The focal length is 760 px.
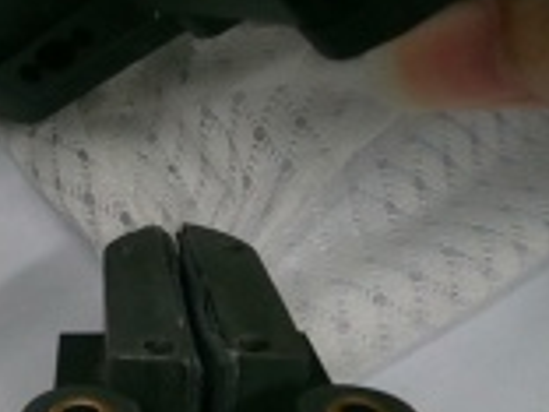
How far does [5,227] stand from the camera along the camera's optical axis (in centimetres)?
11.2

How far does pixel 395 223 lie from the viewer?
0.417 ft

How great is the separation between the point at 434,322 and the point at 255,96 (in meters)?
0.04

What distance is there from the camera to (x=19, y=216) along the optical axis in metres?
0.11

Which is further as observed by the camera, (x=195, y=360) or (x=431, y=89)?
(x=431, y=89)

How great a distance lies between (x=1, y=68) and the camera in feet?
0.34

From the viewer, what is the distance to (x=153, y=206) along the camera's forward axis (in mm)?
109

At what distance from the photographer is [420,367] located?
4.60 inches

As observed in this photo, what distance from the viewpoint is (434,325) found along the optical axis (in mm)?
120

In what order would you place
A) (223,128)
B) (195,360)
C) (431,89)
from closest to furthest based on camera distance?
(195,360), (431,89), (223,128)

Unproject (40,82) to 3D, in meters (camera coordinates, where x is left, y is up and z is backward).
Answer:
(0.033, 0.018, -0.106)

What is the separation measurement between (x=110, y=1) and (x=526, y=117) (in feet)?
0.25

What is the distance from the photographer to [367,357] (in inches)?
4.51

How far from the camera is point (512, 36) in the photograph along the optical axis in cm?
9.0

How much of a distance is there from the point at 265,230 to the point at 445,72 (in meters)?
0.03

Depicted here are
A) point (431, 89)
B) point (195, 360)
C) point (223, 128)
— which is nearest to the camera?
point (195, 360)

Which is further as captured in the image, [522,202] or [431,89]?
[522,202]

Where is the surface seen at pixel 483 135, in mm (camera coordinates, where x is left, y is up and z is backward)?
(-33, 11, -137)

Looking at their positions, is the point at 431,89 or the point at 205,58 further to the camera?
the point at 205,58

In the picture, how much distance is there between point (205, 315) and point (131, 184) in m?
0.04

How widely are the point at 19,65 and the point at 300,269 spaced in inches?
1.92

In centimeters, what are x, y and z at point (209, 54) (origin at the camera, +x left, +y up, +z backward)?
(1.1, 2.5, -13.1)

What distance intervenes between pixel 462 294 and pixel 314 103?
0.124ft
